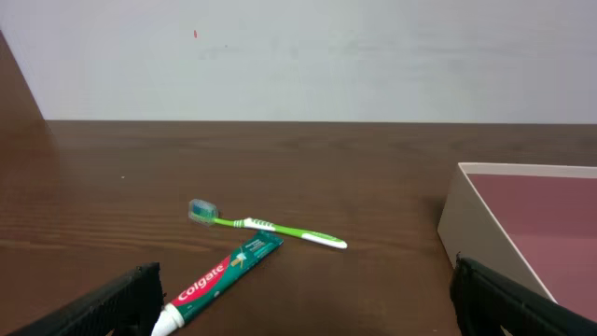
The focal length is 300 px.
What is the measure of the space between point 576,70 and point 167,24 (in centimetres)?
74.1

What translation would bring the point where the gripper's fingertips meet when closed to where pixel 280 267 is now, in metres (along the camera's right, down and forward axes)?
(-0.020, 0.066, 0.212)

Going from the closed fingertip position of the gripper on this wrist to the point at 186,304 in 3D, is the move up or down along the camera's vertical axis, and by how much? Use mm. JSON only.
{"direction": "down", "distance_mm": 79}

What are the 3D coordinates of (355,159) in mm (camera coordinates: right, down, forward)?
(88, -15, 491)

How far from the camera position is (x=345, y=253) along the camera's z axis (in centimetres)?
32.3

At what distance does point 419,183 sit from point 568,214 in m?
0.165

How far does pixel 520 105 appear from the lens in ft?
1.918

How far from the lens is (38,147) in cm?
53.5

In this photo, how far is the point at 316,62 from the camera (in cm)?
55.7

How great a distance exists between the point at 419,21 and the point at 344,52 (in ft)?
0.439

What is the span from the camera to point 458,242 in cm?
29.2

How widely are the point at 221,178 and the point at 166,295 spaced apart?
0.638 ft

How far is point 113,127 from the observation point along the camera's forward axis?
60.3cm

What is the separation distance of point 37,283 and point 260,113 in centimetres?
43.0

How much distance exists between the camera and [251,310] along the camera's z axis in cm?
26.7

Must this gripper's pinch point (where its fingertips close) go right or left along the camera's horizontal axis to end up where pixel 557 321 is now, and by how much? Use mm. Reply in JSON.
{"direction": "right", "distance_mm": 51}

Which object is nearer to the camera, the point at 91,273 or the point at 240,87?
the point at 91,273

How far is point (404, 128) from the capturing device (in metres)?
0.593

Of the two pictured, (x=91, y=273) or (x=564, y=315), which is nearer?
(x=564, y=315)

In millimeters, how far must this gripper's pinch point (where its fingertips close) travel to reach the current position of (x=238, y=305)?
204

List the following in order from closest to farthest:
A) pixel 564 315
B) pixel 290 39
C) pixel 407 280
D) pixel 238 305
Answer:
pixel 564 315 → pixel 238 305 → pixel 407 280 → pixel 290 39

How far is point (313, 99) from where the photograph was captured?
0.596m

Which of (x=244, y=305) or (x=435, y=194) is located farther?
(x=435, y=194)

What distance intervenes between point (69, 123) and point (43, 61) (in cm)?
12.3

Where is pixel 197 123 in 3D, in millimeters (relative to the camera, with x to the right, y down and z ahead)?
(-211, -91, 615)

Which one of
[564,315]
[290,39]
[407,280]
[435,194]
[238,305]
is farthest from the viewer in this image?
[290,39]

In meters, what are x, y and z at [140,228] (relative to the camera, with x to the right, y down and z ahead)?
(-0.190, 0.070, 0.357)
